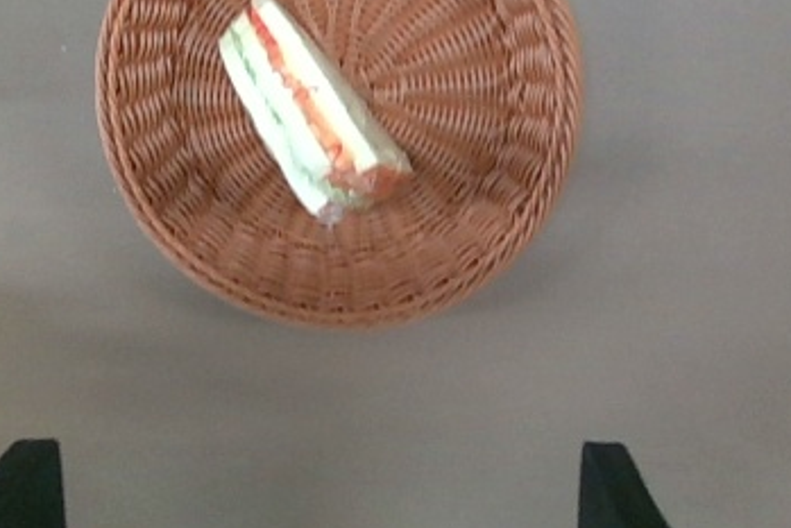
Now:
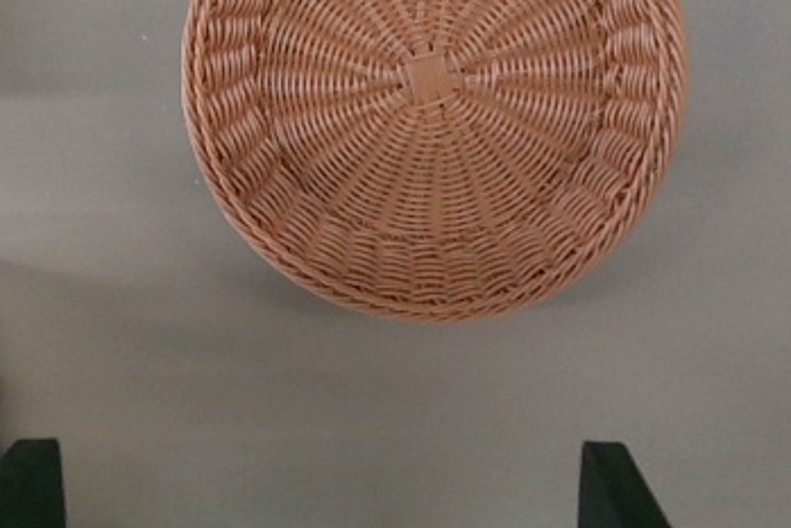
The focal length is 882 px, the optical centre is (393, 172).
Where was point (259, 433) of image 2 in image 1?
[175, 438]
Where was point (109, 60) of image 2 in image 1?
[29, 69]
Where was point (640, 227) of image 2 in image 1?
[544, 239]
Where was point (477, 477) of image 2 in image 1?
[389, 480]
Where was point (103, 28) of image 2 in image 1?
[22, 38]
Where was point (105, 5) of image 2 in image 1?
[24, 16]
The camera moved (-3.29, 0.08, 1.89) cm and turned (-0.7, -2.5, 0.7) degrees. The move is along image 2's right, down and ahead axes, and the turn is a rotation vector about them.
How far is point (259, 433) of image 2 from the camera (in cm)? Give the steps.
In image 1: (175, 438)
Lens distortion: small
Without the rotation = (175, 438) rotated by (0.7, 2.5, -0.7) degrees = (219, 426)
Parallax in x = 219 - 259 = -40 px
Pixels from centre = 219 - 393 = -174 px
Depth = (focal length × move right - pixels from centre × move ahead) / parallax = (882 × (-3.29) - (-174) × 1.89) / (-40) = (-2901.78 - (-328.86)) / (-40) = -2572.92 / (-40) = 64.3 cm
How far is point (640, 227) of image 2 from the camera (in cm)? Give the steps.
In image 1: (544, 239)
Lens distortion: small
Without the rotation = (544, 239) rotated by (0.7, 2.5, -0.7) degrees = (585, 227)
Parallax in x = 585 - 640 = -55 px
Pixels from centre = 585 - 393 = 192 px
Depth = (focal length × move right - pixels from centre × move ahead) / parallax = (882 × (-3.29) - 192 × 1.89) / (-55) = (-2901.78 - 362.88) / (-55) = -3264.66 / (-55) = 59.4 cm
